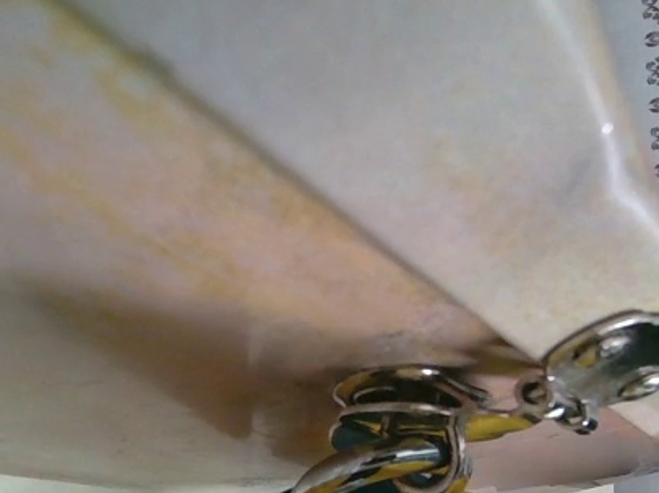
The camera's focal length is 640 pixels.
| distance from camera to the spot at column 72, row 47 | 3.7 cm |
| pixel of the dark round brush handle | not in view |
